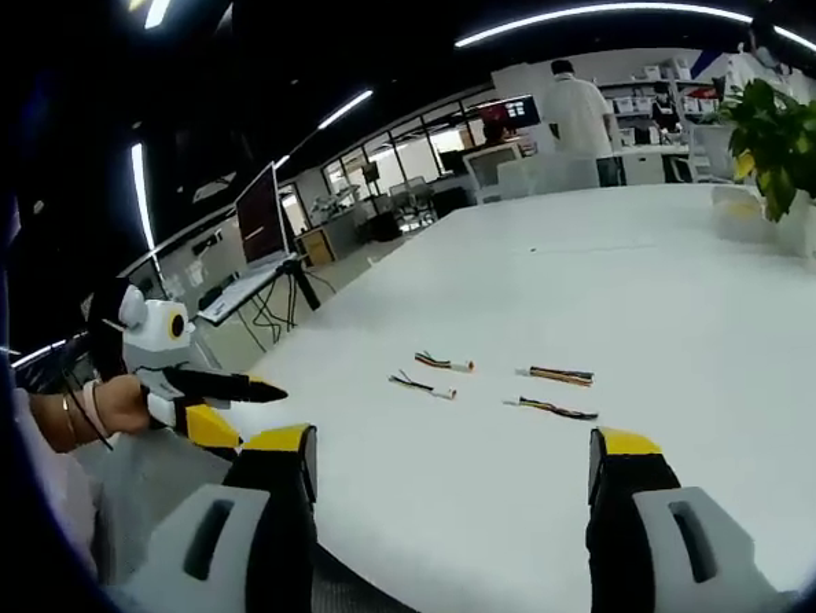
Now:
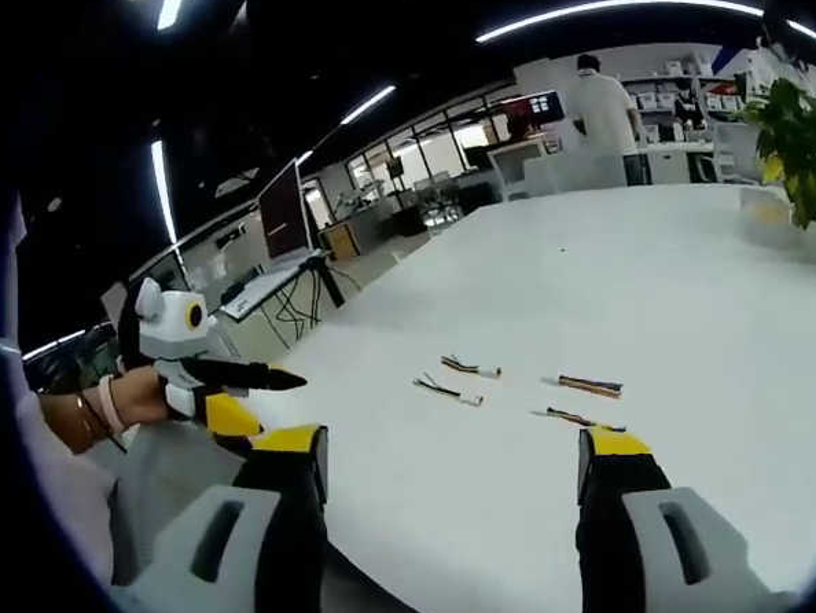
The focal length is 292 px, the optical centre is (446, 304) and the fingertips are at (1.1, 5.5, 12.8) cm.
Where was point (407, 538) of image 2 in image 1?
[389, 533]
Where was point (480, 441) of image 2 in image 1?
[454, 433]
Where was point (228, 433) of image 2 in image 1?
[208, 444]
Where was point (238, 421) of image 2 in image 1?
[218, 432]
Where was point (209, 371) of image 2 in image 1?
[190, 382]
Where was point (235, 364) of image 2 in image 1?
[216, 376]
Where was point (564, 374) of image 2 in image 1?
[535, 365]
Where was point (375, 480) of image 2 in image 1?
[356, 476]
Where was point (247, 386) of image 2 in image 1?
[228, 398]
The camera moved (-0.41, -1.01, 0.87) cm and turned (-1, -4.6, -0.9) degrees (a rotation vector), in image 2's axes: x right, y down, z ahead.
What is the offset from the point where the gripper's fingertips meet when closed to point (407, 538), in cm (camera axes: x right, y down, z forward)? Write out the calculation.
Match in image 1: (389, 533)
Lens distortion: too large to triangulate
Estimated depth ~ 18.1 cm
Right of the camera ~ -3.2 cm
Down from the camera ~ 19.2 cm
From the fingertips = (right, down, depth) - fingertips = (-3.2, 19.2, 18.1) - (1.1, 5.5, 12.8) = (-4.3, 13.7, 5.3) cm
Is that point where the fingertips would close? no
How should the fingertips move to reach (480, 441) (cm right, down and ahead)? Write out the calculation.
Match in image 1: (454, 433)
Lens distortion: too large to triangulate
Estimated depth ~ 25.3 cm
Right of the camera ~ 3.2 cm
Down from the camera ~ 13.0 cm
From the fingertips = (right, down, depth) - fingertips = (3.2, 13.0, 25.3) - (1.1, 5.5, 12.8) = (2.1, 7.5, 12.5) cm
Is that point where the fingertips would close? no
